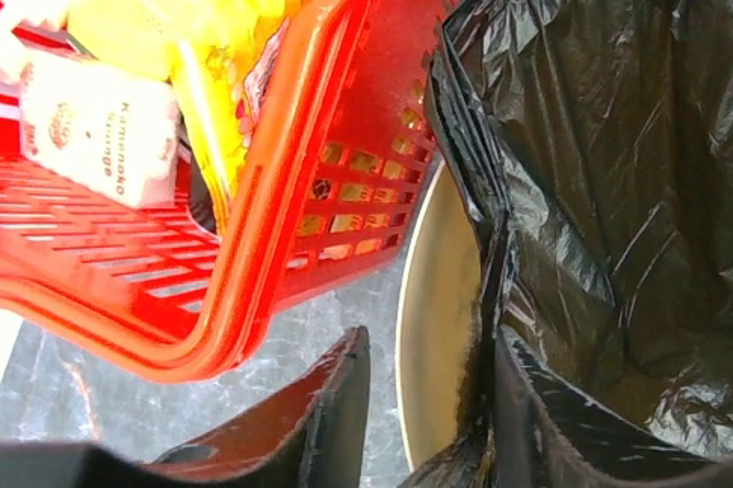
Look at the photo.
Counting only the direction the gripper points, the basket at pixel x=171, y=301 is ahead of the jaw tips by 5 cm.
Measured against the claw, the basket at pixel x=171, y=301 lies left.
